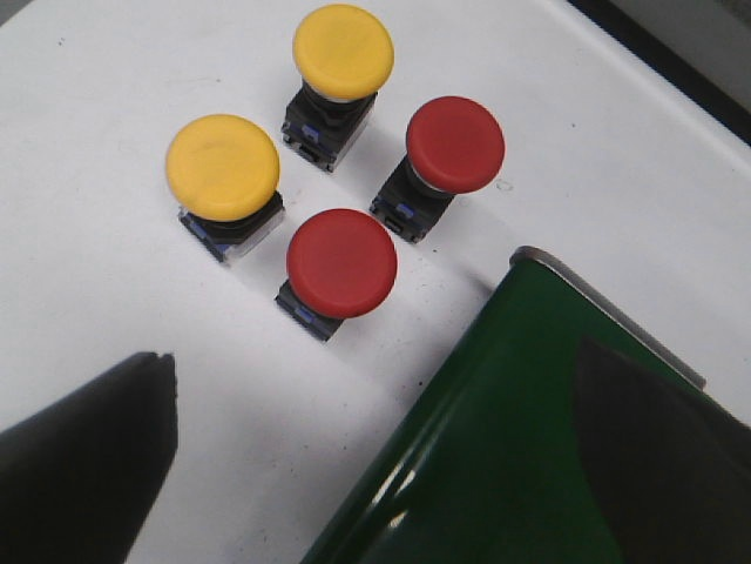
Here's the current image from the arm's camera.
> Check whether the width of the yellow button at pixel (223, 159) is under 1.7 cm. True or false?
False.
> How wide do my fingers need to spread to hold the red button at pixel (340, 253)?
Around 3.7 cm.
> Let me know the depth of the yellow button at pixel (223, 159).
Around 19.9 cm.
